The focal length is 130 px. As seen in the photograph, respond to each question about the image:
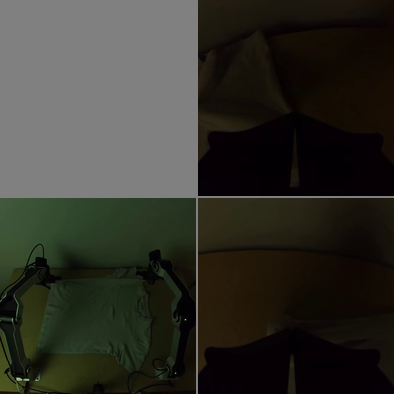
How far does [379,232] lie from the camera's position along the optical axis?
159 mm

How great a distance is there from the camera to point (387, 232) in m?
0.15

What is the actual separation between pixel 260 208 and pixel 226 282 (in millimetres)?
117

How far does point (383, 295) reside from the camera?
17.5 centimetres

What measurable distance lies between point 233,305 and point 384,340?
0.693ft

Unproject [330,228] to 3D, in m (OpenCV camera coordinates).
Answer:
(0.054, -0.105, 0.170)

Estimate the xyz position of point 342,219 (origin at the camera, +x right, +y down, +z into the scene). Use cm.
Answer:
(7.0, -11.4, 15.1)

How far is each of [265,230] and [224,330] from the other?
0.527 feet

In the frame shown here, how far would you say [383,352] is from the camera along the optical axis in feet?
0.41

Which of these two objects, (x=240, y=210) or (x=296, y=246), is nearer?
(x=240, y=210)

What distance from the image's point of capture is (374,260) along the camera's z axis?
0.724 feet

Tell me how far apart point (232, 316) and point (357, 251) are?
24.0 centimetres

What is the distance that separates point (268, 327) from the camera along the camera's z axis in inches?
5.81

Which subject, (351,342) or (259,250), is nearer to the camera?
(351,342)

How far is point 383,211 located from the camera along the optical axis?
120mm

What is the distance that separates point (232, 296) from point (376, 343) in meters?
0.20

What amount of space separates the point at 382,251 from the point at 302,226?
0.17 meters

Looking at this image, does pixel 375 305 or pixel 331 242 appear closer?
pixel 375 305

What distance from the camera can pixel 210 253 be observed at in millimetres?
188

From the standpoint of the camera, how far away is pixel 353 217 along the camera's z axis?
0.472 ft

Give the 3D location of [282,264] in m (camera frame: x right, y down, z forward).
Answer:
(-0.020, -0.047, 0.183)
